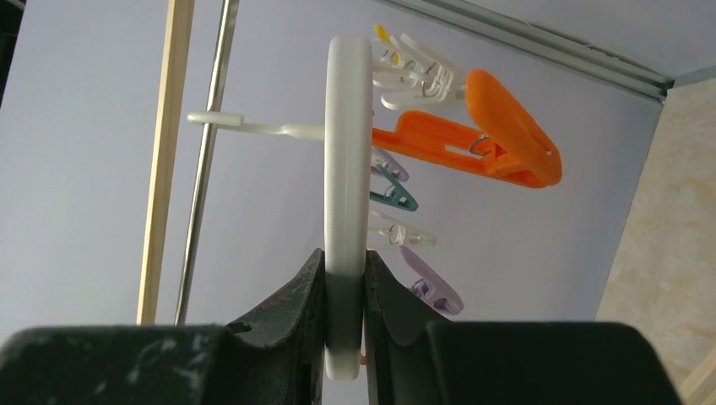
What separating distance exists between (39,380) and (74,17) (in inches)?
26.62

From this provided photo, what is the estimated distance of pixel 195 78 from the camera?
53.0cm

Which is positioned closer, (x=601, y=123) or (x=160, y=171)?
(x=160, y=171)

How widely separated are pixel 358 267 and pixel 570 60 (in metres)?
0.612

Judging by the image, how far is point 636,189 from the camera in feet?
1.812

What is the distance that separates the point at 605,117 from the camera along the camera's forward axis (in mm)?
586

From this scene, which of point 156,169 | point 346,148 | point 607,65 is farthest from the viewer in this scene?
point 607,65

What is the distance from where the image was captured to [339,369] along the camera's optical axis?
11.4 cm

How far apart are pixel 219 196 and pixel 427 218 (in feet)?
1.035

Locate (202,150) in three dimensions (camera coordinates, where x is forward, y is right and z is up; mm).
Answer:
(278, -119, 42)

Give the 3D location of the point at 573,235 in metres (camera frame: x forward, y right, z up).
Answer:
(0.588, 0.350, -0.050)

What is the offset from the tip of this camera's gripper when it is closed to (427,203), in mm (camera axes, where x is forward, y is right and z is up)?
(417, 111, 22)

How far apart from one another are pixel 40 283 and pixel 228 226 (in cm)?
28.5

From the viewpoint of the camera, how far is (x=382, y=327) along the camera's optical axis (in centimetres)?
7.2

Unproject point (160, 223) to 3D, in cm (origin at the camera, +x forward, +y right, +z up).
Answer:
(29.7, -16.2, -1.5)

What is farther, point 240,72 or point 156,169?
point 240,72

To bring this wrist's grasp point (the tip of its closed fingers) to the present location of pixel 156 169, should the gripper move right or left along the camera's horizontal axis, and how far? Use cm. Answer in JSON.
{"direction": "left", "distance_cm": 14.7}

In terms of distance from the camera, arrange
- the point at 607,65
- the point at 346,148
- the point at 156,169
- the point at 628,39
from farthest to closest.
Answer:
1. the point at 607,65
2. the point at 628,39
3. the point at 156,169
4. the point at 346,148

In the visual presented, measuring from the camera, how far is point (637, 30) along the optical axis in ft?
1.612

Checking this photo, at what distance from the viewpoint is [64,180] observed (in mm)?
523

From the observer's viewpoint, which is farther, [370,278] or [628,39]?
[628,39]

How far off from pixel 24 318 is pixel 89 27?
0.435m

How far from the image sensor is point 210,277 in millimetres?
546

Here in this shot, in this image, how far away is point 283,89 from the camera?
21.29 inches

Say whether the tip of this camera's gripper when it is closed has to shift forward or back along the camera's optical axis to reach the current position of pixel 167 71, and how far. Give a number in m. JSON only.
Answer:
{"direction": "forward", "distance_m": 0.095}

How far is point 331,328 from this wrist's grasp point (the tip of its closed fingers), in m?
0.040

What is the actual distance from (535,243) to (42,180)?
0.750 m
